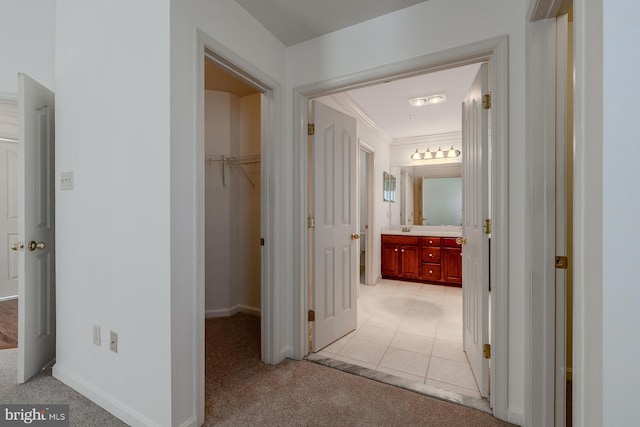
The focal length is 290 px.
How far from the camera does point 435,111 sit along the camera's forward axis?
3.89 m

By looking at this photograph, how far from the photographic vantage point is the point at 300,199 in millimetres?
2281

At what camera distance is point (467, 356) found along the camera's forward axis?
2328 mm

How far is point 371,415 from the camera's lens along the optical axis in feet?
5.39

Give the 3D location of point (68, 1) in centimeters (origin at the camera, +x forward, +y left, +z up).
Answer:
(187, 162, 136)

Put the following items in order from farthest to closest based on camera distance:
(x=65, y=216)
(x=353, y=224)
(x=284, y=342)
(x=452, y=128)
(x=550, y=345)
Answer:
(x=452, y=128)
(x=353, y=224)
(x=284, y=342)
(x=65, y=216)
(x=550, y=345)

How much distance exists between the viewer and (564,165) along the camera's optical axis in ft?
4.64

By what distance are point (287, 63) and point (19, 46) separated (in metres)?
2.05

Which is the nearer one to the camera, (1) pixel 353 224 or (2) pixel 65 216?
(2) pixel 65 216

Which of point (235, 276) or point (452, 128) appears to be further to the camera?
point (452, 128)

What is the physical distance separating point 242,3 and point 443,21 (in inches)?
49.8

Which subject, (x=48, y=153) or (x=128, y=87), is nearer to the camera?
(x=128, y=87)

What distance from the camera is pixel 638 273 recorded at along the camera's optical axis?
605 mm

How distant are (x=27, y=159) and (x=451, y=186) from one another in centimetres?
524

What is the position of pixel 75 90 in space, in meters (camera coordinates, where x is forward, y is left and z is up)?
(1.82, 1.53, 0.77)

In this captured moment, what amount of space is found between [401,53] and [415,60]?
118 mm

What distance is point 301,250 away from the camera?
7.48 feet

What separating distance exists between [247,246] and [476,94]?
8.74 feet

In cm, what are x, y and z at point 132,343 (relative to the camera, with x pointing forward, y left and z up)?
(155, 100, -69)

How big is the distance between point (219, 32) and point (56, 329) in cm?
230

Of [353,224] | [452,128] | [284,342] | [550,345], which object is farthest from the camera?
[452,128]

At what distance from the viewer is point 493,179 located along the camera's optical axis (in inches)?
65.8

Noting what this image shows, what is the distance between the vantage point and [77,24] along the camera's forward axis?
181 centimetres
